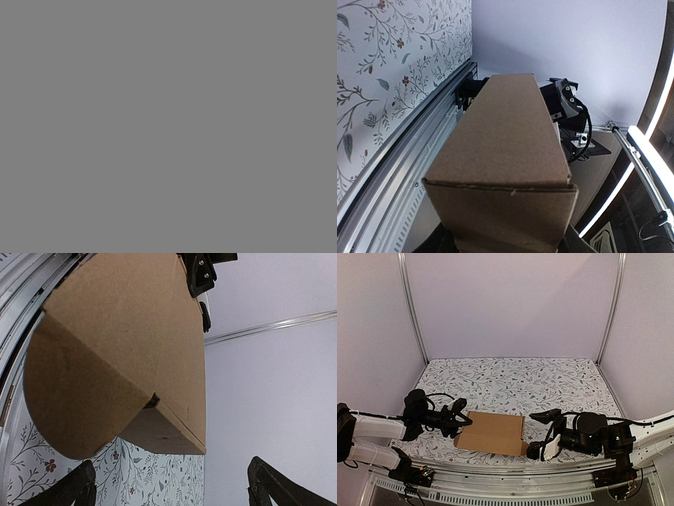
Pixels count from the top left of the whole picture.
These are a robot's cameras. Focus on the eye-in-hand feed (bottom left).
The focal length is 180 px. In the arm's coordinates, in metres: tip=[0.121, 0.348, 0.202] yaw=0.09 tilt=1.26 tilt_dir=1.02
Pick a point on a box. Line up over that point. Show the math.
Box: pixel (132, 333)
Spot straight below the gripper: (38, 451)
Offset right in the image: about -0.055 m, after correcting for the viewing angle (in raw pixels, the point is right of the landing spot)
Offset up in the image: about 0.051 m
Image right, in the arm's axes = (cos(yaw), sin(yaw)) = (cos(0.09), sin(0.09)) = (0.996, 0.090)
Image up, in the arm's axes = (-sin(yaw), cos(yaw)) = (-0.090, 0.996)
Move = offset right * image right + offset up * image up = -0.055 * (0.996, 0.090) + 0.051 * (-0.090, 0.996) = (-0.059, 0.046) m
Goal = tip + move = (0.121, 0.348) + (-0.059, 0.046) = (0.062, 0.394) m
Distance to move = sqrt((-0.059)^2 + 0.046^2) = 0.075 m
Lined up before moving (within 0.02 m)? 0.075 >= 0.02, so no
